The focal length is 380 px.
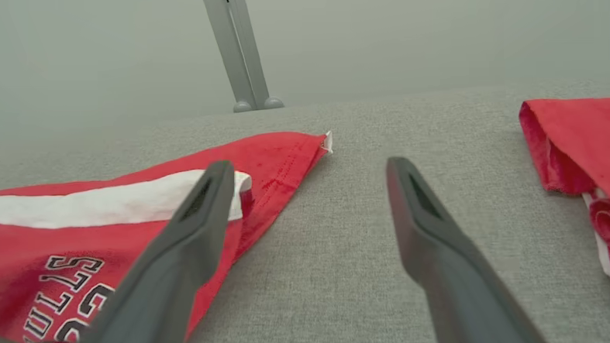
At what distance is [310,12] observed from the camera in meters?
0.645

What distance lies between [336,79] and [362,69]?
0.053 meters

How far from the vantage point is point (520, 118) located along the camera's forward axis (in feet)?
0.986

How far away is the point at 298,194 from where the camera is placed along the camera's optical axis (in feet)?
0.960

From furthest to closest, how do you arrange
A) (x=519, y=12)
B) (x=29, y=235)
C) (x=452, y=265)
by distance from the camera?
(x=519, y=12), (x=29, y=235), (x=452, y=265)

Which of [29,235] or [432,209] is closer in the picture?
[432,209]

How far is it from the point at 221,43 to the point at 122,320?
700 mm

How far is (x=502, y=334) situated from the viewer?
6.5cm

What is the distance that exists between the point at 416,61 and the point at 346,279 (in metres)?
0.548

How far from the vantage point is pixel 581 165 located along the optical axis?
0.737 ft

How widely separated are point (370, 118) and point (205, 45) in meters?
0.455

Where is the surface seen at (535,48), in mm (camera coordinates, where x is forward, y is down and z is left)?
(636, -209, -392)

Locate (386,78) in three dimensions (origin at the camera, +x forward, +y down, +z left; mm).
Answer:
(704, -174, -152)

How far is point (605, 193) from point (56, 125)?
1.001 metres

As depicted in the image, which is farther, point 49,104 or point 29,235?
point 49,104

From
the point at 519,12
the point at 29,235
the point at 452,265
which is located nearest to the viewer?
the point at 452,265

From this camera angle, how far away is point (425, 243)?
8.4cm

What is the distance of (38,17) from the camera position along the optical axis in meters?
0.708

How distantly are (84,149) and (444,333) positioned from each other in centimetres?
45.9

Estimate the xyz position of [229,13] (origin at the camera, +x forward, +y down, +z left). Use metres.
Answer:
(0.663, -0.285, 0.135)

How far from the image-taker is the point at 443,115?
36.0cm

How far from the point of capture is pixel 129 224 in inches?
8.98
